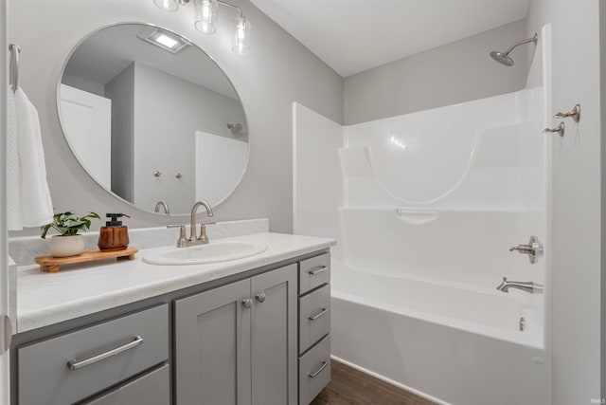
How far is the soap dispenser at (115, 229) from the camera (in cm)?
98.5
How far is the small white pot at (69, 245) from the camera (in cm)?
85.7
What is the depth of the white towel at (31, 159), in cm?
66.5
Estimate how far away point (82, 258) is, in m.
0.870
